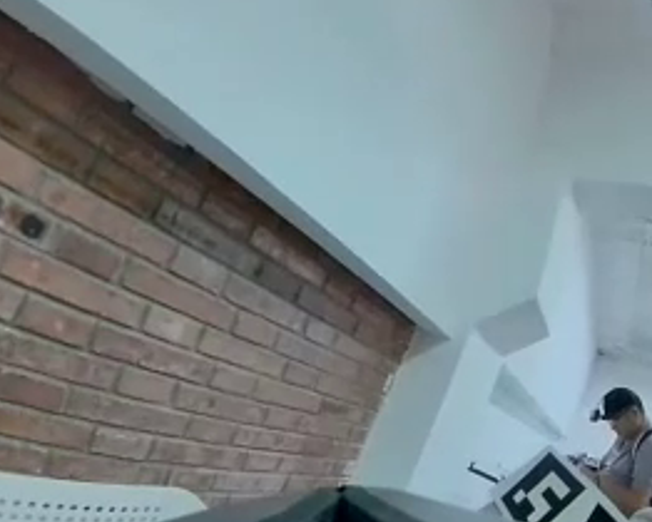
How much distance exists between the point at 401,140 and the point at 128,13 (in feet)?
1.874

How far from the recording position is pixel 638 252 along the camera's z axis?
271.2 centimetres

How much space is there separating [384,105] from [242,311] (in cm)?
50.7

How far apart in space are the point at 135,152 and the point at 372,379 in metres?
0.864

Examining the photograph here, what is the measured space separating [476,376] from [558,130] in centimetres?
101.1

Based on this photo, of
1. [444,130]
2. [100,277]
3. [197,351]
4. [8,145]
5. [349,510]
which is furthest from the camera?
[444,130]

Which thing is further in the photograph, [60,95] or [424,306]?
[424,306]

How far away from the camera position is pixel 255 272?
74.6cm

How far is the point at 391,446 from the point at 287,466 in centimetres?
36.0

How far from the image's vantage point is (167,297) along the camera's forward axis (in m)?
0.623

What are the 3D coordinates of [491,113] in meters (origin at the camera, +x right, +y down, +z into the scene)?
(0.512, -0.474, 1.103)

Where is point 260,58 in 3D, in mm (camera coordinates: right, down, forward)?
(-98, -305, 537)

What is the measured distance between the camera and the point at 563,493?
0.614 ft

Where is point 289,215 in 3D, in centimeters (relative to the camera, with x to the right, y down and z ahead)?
(-6.6, -8.5, 68.8)

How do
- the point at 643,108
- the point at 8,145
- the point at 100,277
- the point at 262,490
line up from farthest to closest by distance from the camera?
the point at 643,108 > the point at 262,490 > the point at 100,277 > the point at 8,145

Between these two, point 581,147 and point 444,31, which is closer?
point 444,31

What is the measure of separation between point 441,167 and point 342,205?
37.2 cm

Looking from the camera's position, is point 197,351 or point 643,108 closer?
point 197,351

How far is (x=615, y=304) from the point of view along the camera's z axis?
12.036ft

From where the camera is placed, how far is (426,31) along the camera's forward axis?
2.691 feet

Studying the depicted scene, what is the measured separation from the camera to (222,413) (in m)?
0.724

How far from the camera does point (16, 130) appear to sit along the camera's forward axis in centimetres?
43.0

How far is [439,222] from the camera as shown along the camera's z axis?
37.50 inches
